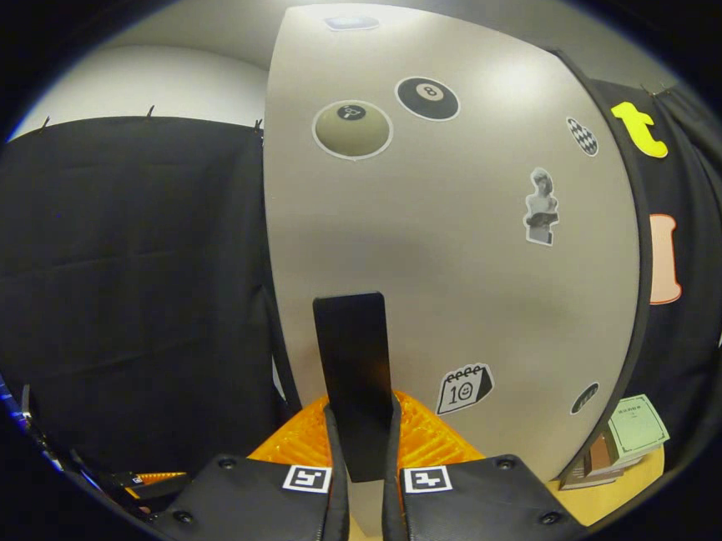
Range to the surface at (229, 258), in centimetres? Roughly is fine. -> 112
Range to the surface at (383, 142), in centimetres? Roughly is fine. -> 15
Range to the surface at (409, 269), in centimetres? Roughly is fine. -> 15
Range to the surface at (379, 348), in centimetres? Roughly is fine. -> 11
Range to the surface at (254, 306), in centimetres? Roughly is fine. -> 119
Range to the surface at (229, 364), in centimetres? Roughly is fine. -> 103
